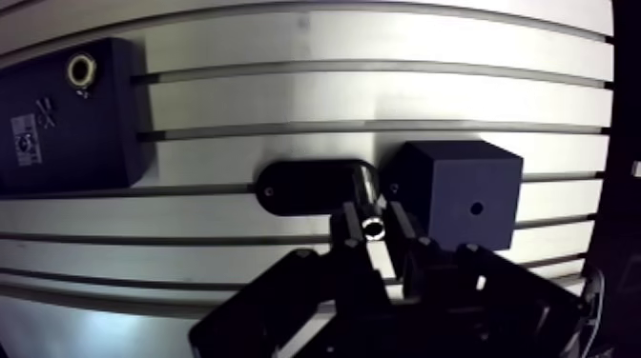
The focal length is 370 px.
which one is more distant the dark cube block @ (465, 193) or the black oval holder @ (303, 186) I think the black oval holder.
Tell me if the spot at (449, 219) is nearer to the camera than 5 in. no
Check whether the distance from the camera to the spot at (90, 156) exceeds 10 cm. yes
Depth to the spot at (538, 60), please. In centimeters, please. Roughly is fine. Roughly 28 cm from the viewpoint.
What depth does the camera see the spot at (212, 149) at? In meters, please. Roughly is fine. I'd estimate 0.30 m.
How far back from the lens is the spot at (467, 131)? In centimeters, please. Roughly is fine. Its depth is about 30 cm.
